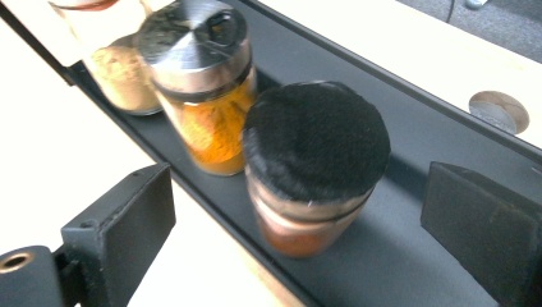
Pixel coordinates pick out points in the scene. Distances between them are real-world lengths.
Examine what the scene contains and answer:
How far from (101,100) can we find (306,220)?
23.5 cm

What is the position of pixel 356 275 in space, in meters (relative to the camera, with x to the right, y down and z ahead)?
(0.055, 0.078, 0.177)

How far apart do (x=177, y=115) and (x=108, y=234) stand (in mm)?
99

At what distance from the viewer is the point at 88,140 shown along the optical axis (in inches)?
9.42

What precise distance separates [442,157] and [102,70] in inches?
10.29

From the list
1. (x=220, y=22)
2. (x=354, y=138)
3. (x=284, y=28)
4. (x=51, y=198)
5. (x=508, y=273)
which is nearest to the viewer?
(x=508, y=273)

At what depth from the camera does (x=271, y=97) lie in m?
0.11

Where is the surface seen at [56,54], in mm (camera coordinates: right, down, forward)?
(-230, -107, 297)

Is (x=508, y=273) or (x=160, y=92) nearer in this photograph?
(x=508, y=273)

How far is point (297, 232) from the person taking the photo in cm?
11.6

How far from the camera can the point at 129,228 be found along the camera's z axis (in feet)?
0.22

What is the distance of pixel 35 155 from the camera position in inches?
9.17

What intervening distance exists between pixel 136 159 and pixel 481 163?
0.904 ft

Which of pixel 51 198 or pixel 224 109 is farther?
pixel 51 198

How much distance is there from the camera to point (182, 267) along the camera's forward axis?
0.607 ft

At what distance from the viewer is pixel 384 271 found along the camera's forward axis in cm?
17.8

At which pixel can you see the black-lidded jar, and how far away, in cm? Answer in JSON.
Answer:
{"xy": [316, 159], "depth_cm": 9.5}

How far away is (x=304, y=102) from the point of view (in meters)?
0.11
